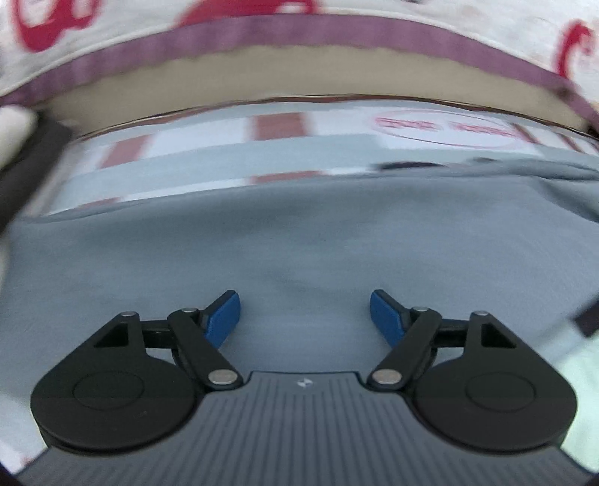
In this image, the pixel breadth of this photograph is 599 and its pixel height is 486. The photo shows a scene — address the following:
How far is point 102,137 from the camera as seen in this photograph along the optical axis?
35.4cm

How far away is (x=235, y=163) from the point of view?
11.27 inches

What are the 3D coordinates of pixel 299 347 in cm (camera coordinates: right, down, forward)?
(-0.2, 5.9, 14.1)

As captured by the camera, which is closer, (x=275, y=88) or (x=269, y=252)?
(x=269, y=252)

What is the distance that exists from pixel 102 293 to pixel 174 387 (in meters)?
0.165

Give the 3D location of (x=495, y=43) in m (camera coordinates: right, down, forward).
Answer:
(0.322, -0.324, 0.296)

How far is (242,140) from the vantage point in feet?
1.042

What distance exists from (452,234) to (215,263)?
0.569ft

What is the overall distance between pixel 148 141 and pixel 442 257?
0.380 meters

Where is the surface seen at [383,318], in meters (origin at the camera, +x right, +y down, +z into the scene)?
(0.037, 0.038, 0.123)

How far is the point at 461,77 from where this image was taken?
13.97 inches

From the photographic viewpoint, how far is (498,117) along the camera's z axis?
408mm

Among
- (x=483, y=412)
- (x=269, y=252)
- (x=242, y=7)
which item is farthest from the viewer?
(x=242, y=7)

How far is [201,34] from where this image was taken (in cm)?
28.0

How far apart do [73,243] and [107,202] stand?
0.208ft

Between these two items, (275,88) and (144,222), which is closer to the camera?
(144,222)

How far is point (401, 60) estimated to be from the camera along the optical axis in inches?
13.29

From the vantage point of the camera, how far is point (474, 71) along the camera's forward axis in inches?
13.50

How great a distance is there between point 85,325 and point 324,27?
0.419 meters

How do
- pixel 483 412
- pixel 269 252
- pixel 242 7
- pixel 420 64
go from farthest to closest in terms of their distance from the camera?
pixel 420 64 > pixel 242 7 > pixel 269 252 > pixel 483 412

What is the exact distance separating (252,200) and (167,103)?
0.870ft

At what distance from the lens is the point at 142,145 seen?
0.324 meters

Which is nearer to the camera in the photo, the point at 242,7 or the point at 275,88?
the point at 242,7
